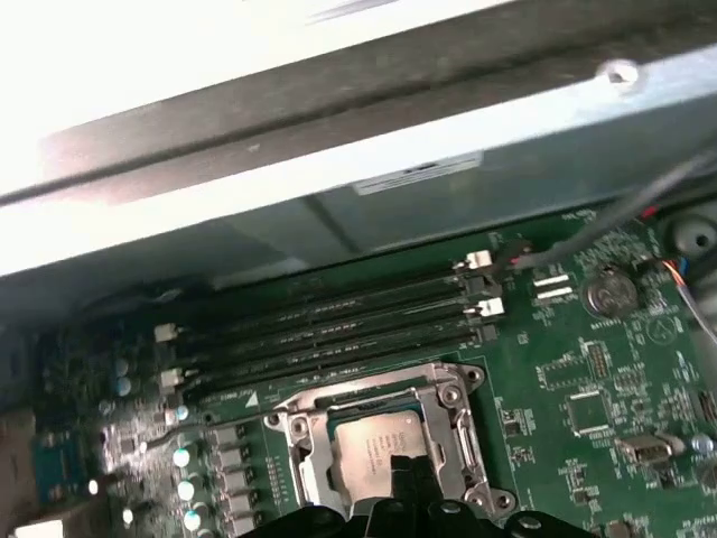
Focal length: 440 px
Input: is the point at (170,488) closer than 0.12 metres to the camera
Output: Nope
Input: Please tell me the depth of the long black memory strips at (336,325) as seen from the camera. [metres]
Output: 0.207 metres
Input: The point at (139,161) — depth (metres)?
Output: 0.062 metres
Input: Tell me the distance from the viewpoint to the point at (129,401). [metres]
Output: 0.216 metres
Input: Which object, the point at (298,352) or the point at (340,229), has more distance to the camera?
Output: The point at (298,352)
